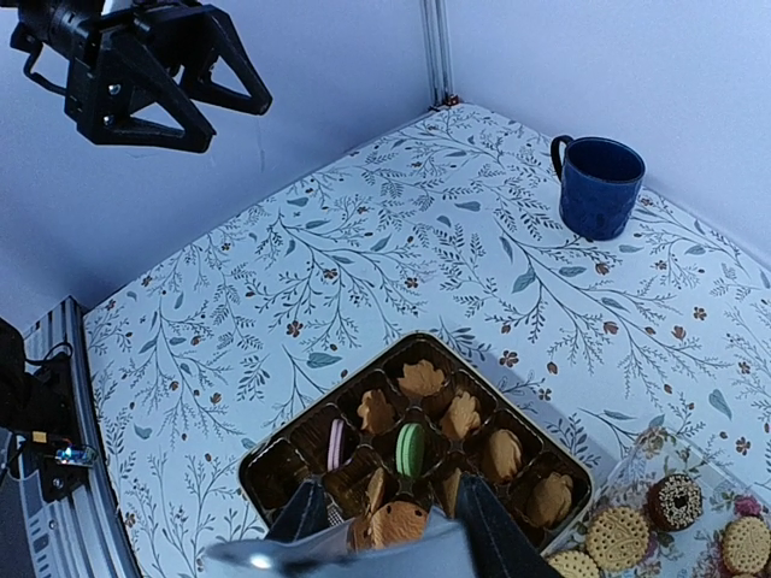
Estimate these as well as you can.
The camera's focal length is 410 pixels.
Operator: If the wrist camera were rolled a half turn about its viewing axis before the shot, which side of the golden cookie at 619,535 would the brown cookie at 376,412 appear on, left or right?
Robot: right
Operator: Moving the floral tray at 689,553 away from the photo's centre by pushing: which side is the pusher on, left or right?
Robot: left
Operator: Which way, rightward or leftward in the camera's view, must the golden cookie at 619,535 be slid to knock into the brown cookie at 376,412?
Robot: leftward
